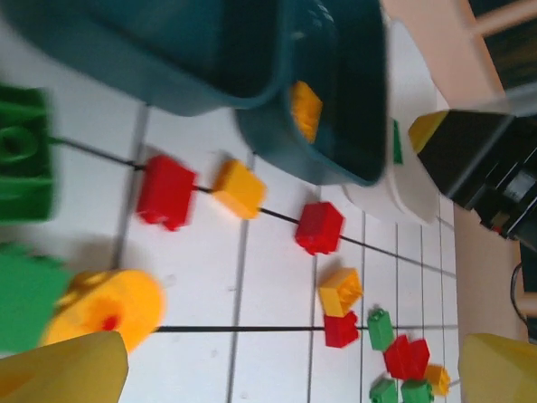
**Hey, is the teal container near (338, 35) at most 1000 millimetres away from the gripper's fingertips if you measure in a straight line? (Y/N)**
Y

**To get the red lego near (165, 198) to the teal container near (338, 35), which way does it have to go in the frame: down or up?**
up

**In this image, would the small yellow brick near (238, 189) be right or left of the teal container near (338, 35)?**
left

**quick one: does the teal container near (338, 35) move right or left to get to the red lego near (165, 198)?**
left

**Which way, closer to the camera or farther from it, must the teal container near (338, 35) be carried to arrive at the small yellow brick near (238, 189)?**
closer

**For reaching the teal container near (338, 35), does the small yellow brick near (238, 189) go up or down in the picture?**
up

